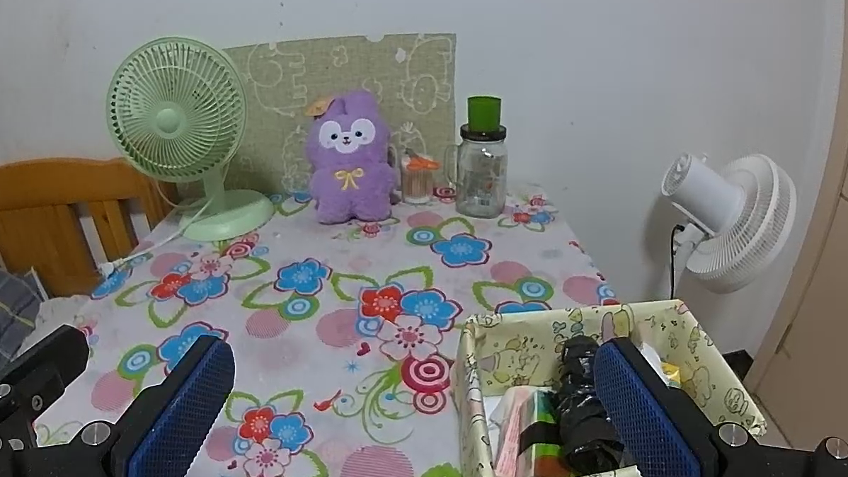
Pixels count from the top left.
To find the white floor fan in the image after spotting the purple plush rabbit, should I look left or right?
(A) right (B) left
A
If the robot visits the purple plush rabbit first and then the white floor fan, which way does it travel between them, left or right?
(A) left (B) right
B
